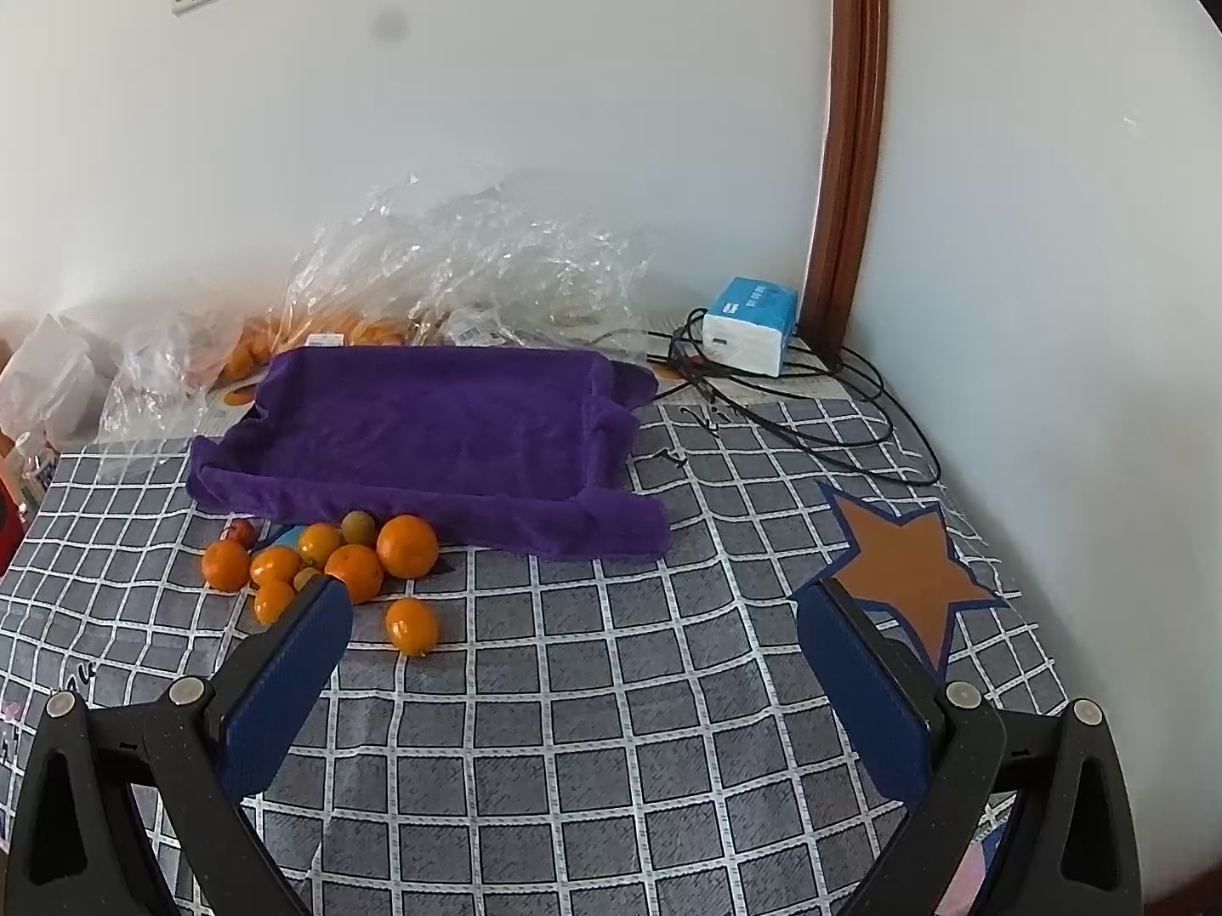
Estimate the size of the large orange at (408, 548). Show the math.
Real span ≈ 4.2 cm
Edges: (393, 518), (422, 576)
Span in pixels = sqrt((422 - 393)^2 + (576 - 518)^2) = 65 px
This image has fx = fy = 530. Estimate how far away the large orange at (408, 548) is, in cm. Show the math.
Depth = focal length * real span / span in pixels = 530 * 4.2 / 65 = 34.2 cm
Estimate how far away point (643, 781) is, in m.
0.224
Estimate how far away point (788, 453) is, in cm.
43.6
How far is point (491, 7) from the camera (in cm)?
43.6
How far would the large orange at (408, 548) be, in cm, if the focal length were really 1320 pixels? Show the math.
Depth = focal length * real span / span in pixels = 1320 * 4.2 / 65 = 85.3 cm
